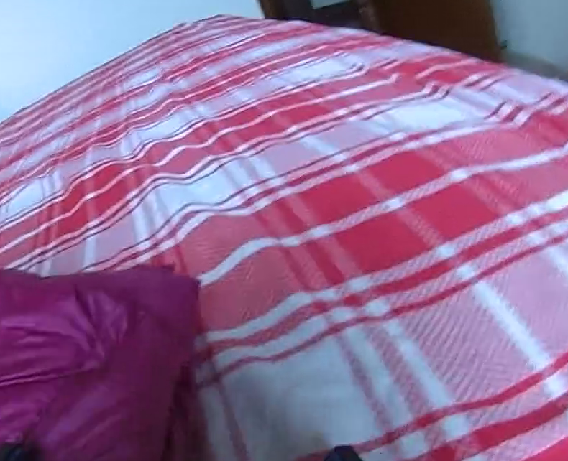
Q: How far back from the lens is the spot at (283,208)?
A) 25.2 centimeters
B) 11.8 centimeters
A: A) 25.2 centimeters
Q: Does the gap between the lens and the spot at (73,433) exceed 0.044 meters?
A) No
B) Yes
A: B) Yes
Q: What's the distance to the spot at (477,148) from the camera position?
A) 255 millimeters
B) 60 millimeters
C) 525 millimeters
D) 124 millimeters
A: A) 255 millimeters
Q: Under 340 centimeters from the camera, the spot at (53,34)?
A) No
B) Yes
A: B) Yes
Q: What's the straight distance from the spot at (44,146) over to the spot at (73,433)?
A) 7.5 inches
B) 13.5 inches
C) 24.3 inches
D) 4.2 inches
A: C) 24.3 inches
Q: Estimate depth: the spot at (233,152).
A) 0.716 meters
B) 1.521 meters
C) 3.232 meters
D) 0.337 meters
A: D) 0.337 meters
